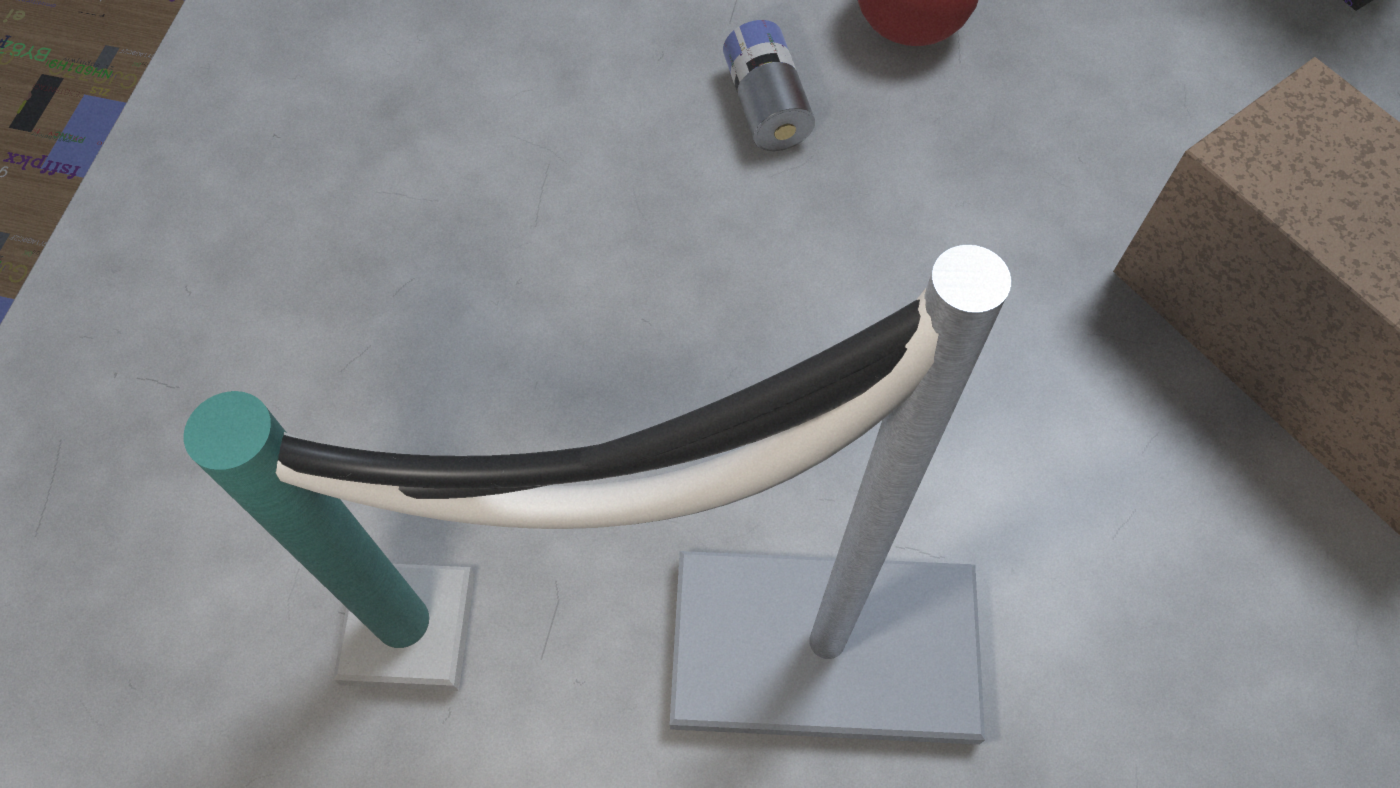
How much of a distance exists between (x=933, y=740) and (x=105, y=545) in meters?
0.37

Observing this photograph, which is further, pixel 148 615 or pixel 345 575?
pixel 148 615

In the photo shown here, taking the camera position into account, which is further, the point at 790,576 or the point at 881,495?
the point at 790,576

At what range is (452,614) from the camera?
48.7 centimetres

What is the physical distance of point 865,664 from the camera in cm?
47.7

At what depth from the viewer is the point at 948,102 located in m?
0.62

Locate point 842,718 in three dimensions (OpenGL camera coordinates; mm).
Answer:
(58, -131, -468)

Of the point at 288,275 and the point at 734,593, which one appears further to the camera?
the point at 288,275

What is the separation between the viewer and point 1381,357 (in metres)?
0.47

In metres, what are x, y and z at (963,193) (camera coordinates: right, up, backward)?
(0.136, 0.103, -0.597)

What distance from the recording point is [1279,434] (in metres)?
0.54

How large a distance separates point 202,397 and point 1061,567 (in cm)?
40.3

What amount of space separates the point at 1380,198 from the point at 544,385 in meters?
0.37

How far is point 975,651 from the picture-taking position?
18.87 inches

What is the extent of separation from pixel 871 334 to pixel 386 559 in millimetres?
246

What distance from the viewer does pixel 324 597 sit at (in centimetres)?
50.5

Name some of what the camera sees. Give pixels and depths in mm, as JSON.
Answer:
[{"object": "battery", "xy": [768, 86], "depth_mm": 587}]

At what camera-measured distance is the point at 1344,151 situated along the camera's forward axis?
0.49 metres
